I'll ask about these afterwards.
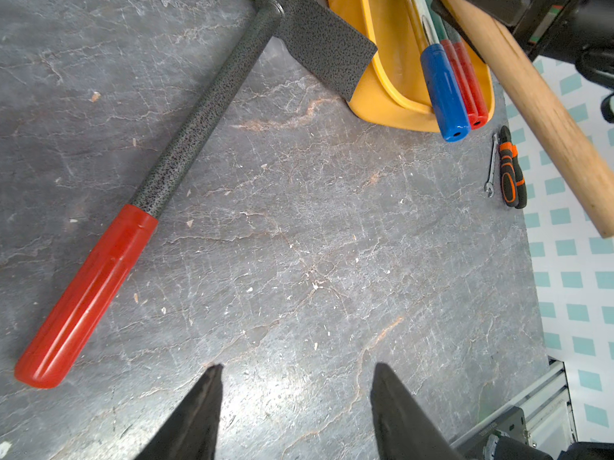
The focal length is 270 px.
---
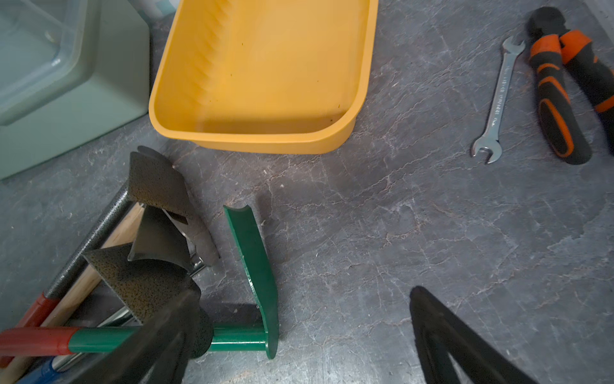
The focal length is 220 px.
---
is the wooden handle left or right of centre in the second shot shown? left
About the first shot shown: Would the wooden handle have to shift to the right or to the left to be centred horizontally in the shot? left
